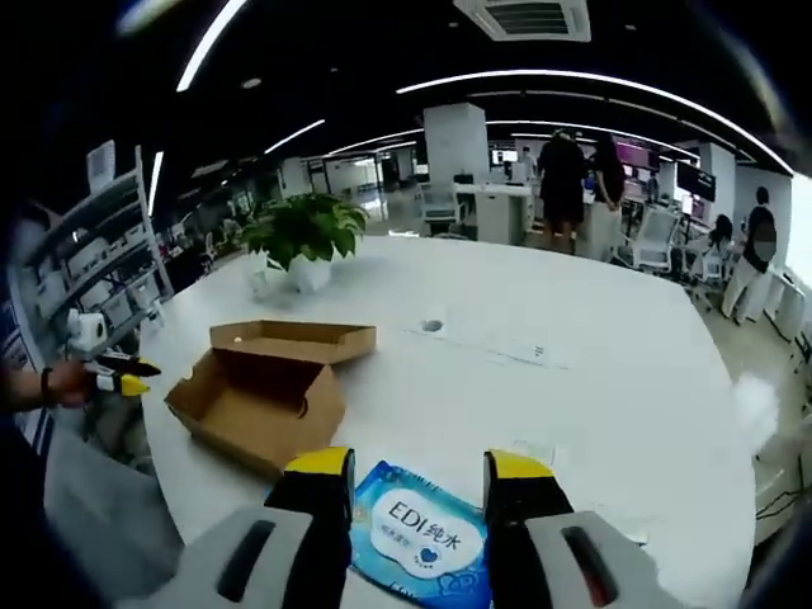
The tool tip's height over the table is 185 millimetres.
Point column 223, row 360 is 58 millimetres above the table.
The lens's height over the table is 302 millimetres.
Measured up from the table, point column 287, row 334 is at 25 millimetres.
